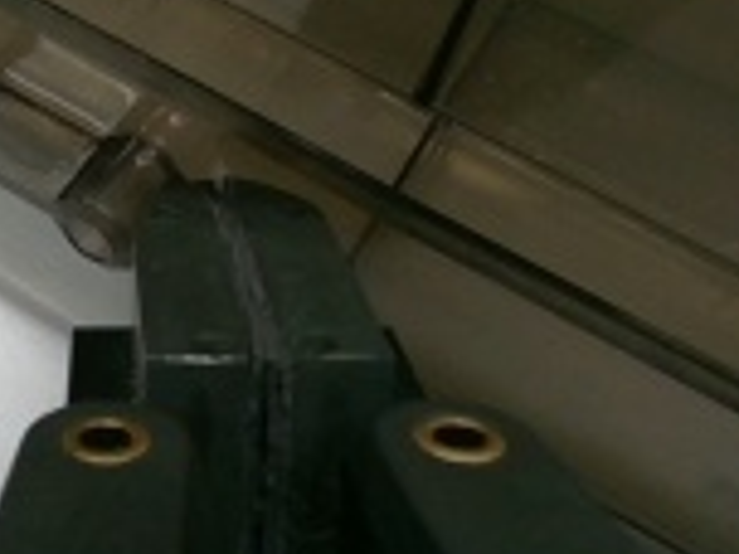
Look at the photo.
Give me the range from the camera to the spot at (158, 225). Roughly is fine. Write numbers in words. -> Nine centimetres
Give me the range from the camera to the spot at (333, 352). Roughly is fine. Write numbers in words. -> Eight centimetres
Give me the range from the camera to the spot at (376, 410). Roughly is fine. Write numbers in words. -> Eight centimetres
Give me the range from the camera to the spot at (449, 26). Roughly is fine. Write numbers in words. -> Nine centimetres
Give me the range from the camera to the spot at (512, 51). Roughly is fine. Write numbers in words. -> Nine centimetres
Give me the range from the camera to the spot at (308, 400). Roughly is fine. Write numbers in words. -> Seven centimetres
